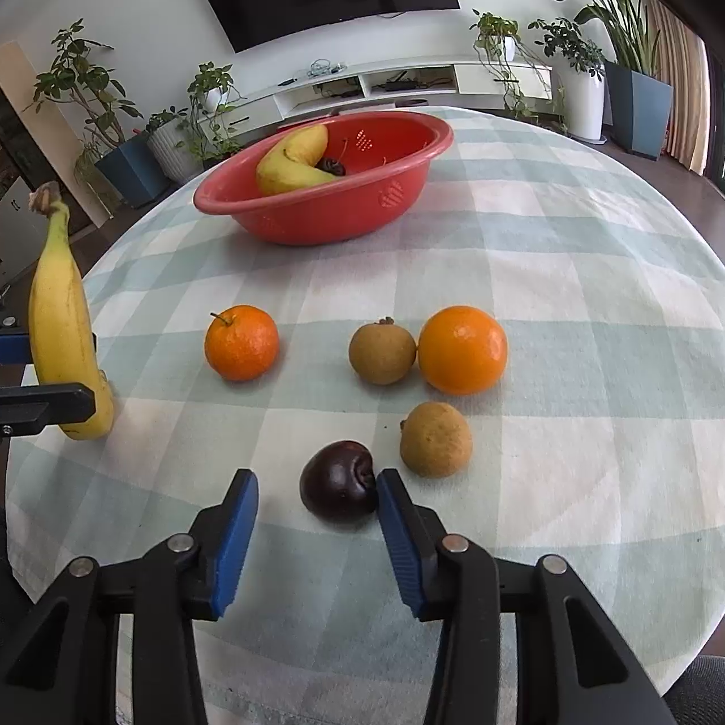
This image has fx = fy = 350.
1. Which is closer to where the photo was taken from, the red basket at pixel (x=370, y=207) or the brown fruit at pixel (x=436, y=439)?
the brown fruit
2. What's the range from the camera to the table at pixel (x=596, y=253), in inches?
5.9 in
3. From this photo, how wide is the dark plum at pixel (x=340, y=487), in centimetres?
2.7 cm
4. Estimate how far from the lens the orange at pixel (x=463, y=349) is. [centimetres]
11.9 cm
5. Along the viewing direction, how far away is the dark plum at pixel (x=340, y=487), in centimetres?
11.0 cm
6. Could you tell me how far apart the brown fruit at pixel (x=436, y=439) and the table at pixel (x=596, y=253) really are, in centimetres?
17.3 cm
